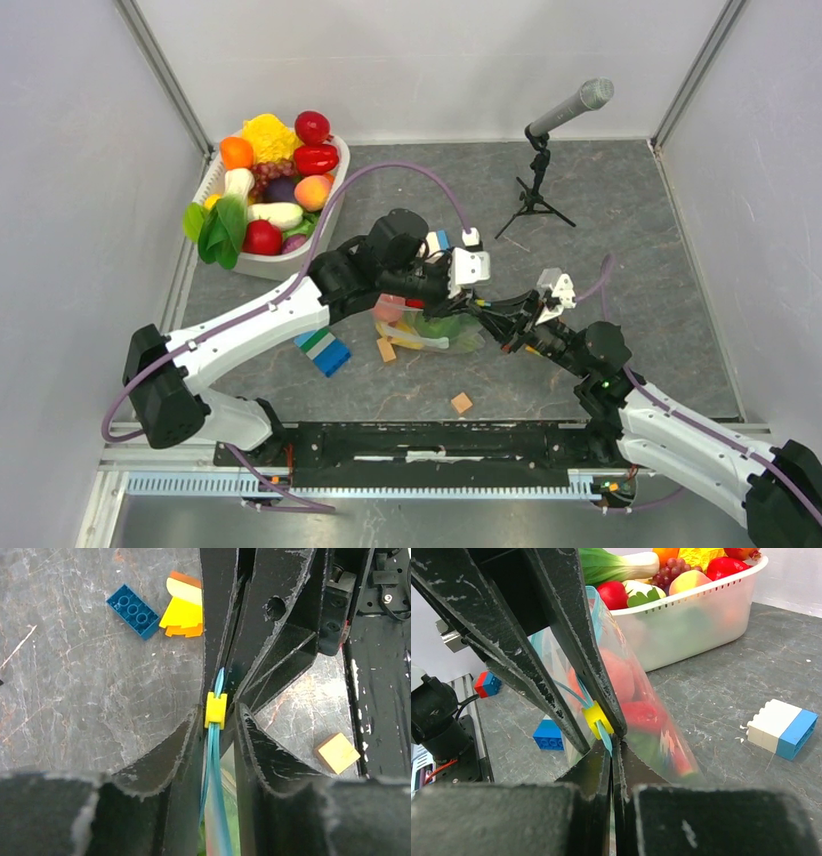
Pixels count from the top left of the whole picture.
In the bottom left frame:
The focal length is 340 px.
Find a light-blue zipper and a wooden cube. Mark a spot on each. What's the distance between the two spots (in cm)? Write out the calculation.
Light-blue zipper: pixel (215, 750), depth ≈ 13.7 cm
Wooden cube: pixel (337, 752), depth ≈ 33.0 cm
Difference across the image ≈ 12.5 cm
Depth difference = 33.0 - 13.7 = 19.3 cm
Straight-line distance = √(difference across the image² + depth difference²) = √(12.5² + 19.3²) = 23.0 cm
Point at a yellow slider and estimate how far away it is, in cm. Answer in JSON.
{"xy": [215, 709], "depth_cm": 13.9}
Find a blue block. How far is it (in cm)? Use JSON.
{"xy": [133, 611], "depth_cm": 40.3}
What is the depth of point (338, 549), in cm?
14.4
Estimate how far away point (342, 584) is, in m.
0.145
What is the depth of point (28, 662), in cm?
41.0
